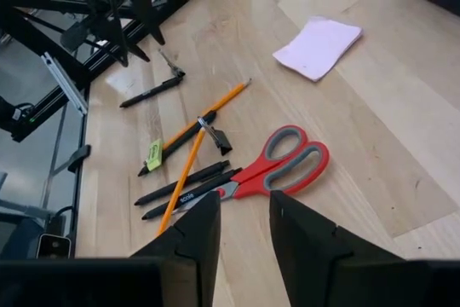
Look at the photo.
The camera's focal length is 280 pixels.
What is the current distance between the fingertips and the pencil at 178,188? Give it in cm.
~21.8 cm
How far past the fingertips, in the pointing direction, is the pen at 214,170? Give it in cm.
~19.3 cm
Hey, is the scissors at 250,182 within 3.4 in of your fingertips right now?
Nope
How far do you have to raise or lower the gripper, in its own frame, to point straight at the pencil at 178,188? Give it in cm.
Down 9.4 cm
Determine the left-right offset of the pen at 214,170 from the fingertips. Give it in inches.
Left 0.5 in
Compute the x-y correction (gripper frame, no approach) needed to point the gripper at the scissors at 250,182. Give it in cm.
Right 2.5 cm, down 6.9 cm
